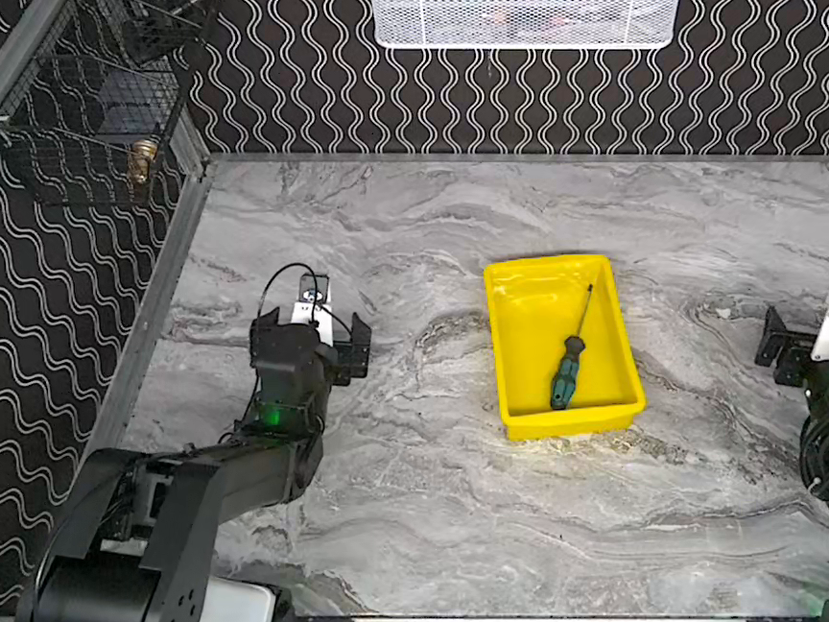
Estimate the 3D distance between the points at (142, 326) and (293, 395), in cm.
50.1
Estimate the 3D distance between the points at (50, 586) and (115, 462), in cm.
7.9
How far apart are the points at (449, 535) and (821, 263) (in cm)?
69.0
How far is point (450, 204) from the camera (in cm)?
116.2
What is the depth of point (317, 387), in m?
0.740
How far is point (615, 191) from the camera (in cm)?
118.9
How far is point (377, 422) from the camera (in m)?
0.931
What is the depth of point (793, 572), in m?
0.821
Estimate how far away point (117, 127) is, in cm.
85.8
